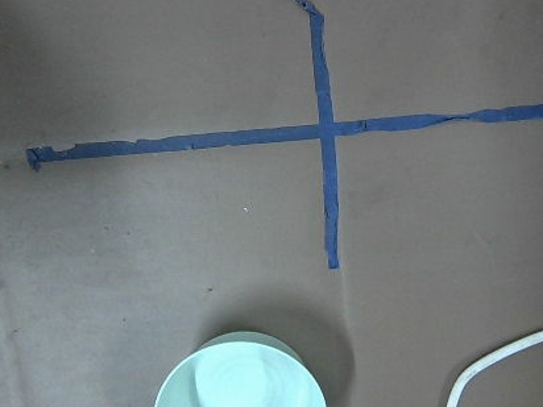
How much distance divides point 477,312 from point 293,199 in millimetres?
163

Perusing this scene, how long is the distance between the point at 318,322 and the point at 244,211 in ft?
0.328

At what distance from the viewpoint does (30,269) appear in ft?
1.479

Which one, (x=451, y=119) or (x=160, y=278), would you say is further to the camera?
(x=160, y=278)

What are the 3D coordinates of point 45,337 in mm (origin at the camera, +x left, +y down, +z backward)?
(166, 99, -462)

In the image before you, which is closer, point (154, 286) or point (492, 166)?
point (492, 166)

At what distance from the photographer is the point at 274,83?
0.417m

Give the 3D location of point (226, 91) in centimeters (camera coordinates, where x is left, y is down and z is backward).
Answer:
(3.1, -7.7, -41.9)

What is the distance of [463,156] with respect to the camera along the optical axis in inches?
16.62

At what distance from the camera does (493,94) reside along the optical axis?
1.352ft

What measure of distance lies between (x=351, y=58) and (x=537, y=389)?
0.289m

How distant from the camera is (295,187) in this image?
0.431 meters

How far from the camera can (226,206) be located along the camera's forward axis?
43.6cm

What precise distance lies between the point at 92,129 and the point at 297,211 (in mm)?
152

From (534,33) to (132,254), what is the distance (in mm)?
321

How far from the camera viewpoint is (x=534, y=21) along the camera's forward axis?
0.401m

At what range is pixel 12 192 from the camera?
1.441 feet

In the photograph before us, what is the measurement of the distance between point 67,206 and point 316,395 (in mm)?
221

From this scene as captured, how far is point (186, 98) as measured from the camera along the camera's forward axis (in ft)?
1.381

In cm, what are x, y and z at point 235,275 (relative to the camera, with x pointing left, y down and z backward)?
(2.6, 5.3, -44.7)
